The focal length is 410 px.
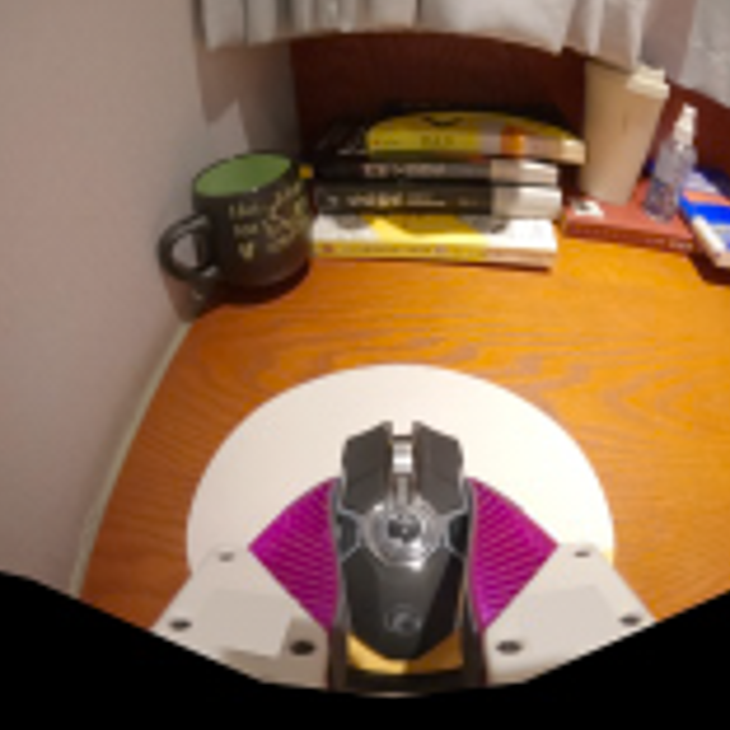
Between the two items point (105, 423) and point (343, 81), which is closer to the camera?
point (105, 423)

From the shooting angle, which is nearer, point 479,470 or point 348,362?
point 479,470

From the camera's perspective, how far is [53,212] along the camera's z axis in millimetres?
162

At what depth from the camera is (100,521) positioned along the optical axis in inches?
8.19

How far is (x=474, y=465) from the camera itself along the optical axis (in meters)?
0.22

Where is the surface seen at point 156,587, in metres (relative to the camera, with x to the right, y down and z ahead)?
(-0.120, 0.129, 0.183)

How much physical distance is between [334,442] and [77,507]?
0.18 metres

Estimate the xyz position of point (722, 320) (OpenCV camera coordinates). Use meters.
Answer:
(0.333, -0.032, 0.270)

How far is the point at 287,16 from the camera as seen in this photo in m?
0.25

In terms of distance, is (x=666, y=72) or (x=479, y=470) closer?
(x=479, y=470)

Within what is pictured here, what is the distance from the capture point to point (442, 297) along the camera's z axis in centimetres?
31.4

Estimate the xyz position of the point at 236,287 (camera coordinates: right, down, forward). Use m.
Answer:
(-0.114, -0.066, 0.343)

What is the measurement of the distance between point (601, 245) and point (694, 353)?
152 mm

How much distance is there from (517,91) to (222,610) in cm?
54.0

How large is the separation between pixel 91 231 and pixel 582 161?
39.8cm

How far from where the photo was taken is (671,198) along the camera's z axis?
1.010 feet

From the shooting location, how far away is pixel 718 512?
170mm

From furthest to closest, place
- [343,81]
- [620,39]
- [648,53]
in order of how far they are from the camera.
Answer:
[343,81], [648,53], [620,39]

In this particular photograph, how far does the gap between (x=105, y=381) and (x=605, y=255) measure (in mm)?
435

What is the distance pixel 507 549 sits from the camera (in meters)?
0.10

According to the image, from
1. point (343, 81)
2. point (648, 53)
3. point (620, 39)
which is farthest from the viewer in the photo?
point (343, 81)

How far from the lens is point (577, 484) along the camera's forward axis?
7.94 inches
